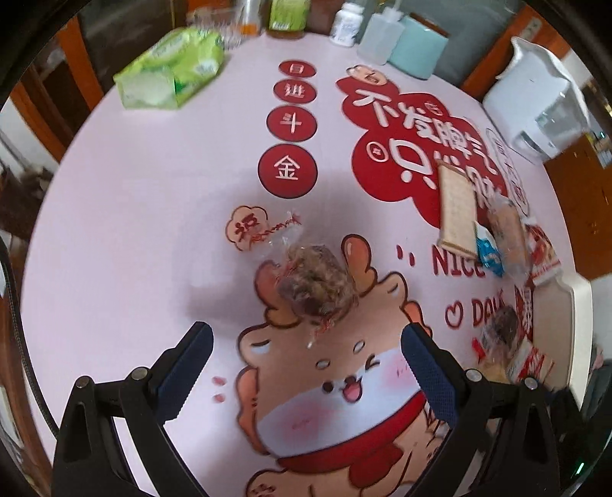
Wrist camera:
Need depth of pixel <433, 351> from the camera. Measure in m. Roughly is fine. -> 0.08
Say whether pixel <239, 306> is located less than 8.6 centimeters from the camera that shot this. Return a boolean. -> false
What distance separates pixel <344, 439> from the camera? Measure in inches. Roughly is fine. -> 6
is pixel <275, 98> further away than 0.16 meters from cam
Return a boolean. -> true
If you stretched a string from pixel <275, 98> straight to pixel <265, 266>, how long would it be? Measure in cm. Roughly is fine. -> 21
